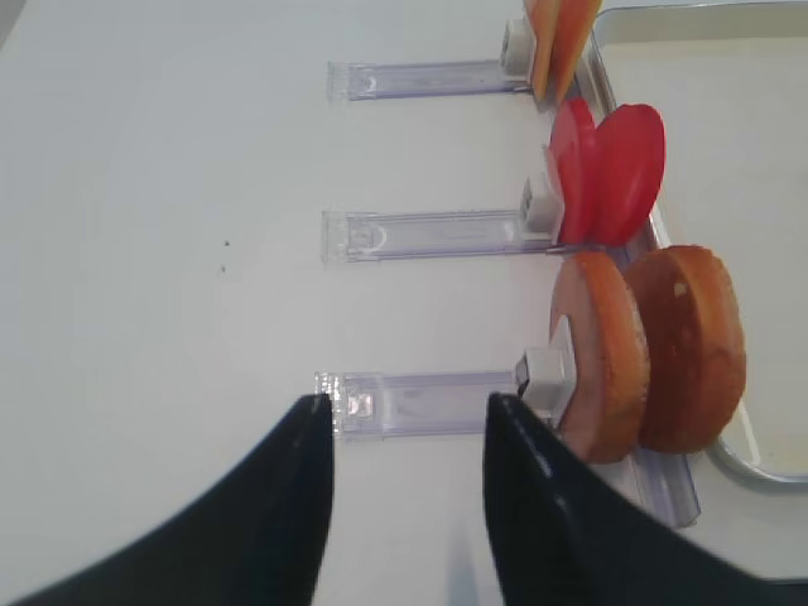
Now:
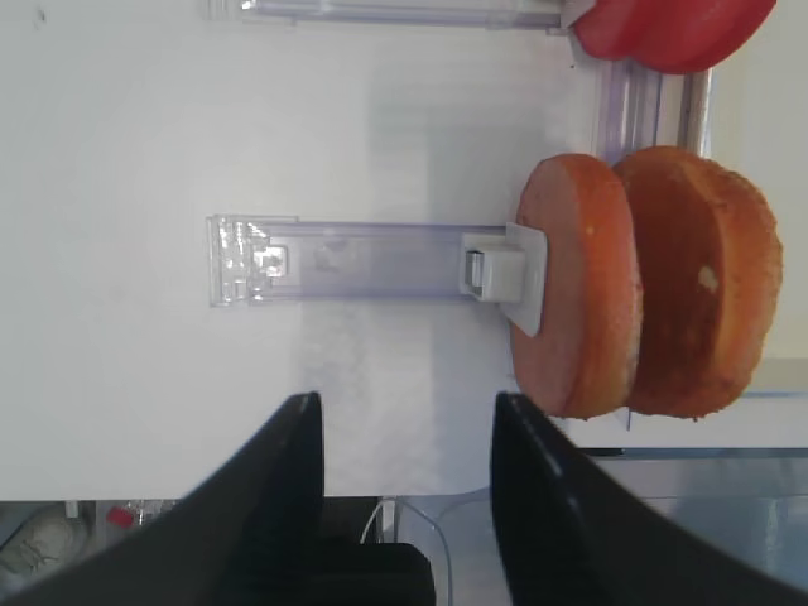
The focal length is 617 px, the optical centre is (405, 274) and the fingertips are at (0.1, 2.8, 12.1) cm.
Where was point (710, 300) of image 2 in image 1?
[685, 298]
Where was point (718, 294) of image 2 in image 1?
[689, 290]
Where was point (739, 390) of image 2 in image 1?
[740, 364]
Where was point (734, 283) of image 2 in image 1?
[695, 278]
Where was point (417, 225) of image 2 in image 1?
[473, 374]
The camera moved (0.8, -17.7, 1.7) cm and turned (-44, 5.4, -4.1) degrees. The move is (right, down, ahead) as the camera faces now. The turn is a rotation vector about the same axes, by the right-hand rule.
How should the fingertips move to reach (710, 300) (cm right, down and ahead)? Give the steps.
Same point in image 1: (685, 298)
Lens distortion: small
Corrected for the turn = (685, 298) rotated by (44, -5.4, 4.1) degrees = (707, -235)
Parallax in y = -235 - 300 = -535 px
Pixels from centre = -235 - 274 = -509 px
Depth = (focal length * move down - pixels from centre * move ahead) / parallax = (617 * (-17.7) - (-509) * 1.7) / (-535) = (-10920.9 - (-865.3)) / (-535) = -10055.6 / (-535) = 18.8 cm
Right of the camera = (x - centre x) * depth / focal length = (710 - 405) * 18.8 / 617 = 9.3 cm
Down from the camera = (y - centre y) * depth / focal length = (300 - 274) * 18.8 / 617 = 0.8 cm
Offset = (right, down, depth) - fingertips = (9.3, 0.8, 18.8) - (0.1, 2.8, 12.1) = (9.2, -2.0, 6.7) cm
Between the fingers? no
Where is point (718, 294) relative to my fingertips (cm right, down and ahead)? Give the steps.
Same point in image 1: (689, 290)
Lens distortion: small
Corrected for the turn = (689, 290) rotated by (44, -5.4, 4.1) degrees = (716, -248)
Parallax in y = -248 - 294 = -542 px
Pixels from centre = -248 - 274 = -522 px
Depth = (focal length * move down - pixels from centre * move ahead) / parallax = (617 * (-17.7) - (-522) * 1.7) / (-542) = (-10920.9 - (-887.4)) / (-542) = -10033.5 / (-542) = 18.5 cm
Right of the camera = (x - centre x) * depth / focal length = (718 - 405) * 18.5 / 617 = 9.4 cm
Down from the camera = (y - centre y) * depth / focal length = (294 - 274) * 18.5 / 617 = 0.6 cm
Offset = (right, down, depth) - fingertips = (9.4, 0.6, 18.5) - (0.1, 2.8, 12.1) = (9.3, -2.2, 6.4) cm
Between the fingers? no
